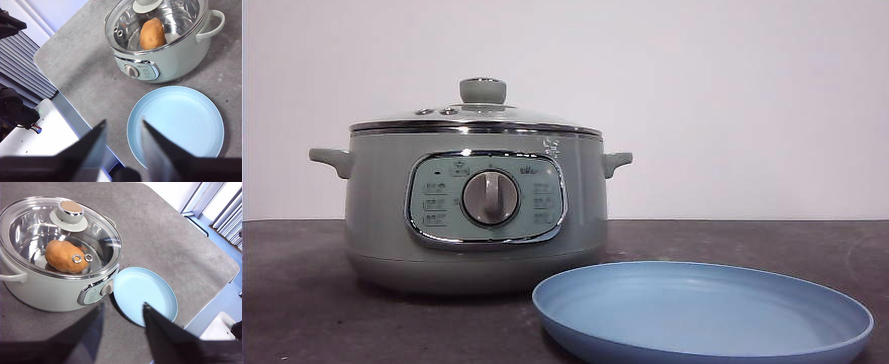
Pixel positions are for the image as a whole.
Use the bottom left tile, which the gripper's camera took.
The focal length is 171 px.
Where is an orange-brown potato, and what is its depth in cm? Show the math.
Pixel: (65, 256)
Endpoints: (58, 270), (73, 245)
Apparent span = √((73 − 58)² + (270 − 245)²) = 29 px
True span ≈ 6.4 cm
Depth = focal length × true span / apparent span = 171 × 6.4 / 29 = 37.7 cm
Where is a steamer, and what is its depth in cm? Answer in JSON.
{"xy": [49, 290], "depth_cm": 30.4}
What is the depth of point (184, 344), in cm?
6.6
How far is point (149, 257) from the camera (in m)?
0.639
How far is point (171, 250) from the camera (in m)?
0.721
